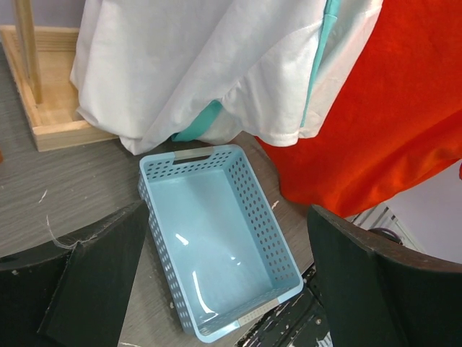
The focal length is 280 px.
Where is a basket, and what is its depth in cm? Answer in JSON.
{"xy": [228, 264], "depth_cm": 53.0}
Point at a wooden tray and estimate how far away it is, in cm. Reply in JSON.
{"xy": [56, 126], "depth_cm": 45.5}
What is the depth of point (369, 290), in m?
0.083
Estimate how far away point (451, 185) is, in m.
0.688
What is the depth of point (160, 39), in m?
0.438
